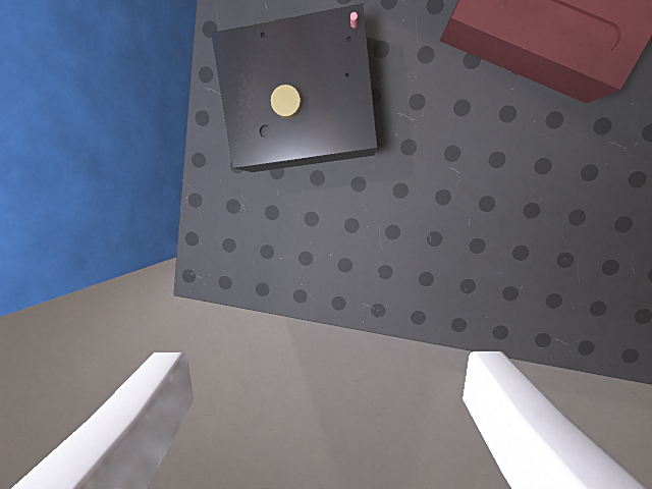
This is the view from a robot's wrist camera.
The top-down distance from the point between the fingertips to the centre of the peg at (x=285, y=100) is 6.3 in.
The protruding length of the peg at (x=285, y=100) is 0.6 in.
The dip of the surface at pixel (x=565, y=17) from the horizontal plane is 0 deg.
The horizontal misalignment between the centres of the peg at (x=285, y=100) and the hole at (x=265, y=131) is 1.5 in.
